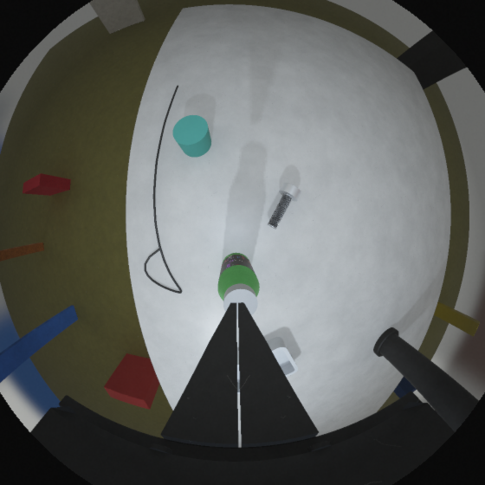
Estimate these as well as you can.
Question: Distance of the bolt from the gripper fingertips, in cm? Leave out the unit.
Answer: 17.8

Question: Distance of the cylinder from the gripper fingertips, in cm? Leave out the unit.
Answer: 20.9

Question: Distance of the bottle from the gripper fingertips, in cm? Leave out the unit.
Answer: 3.9

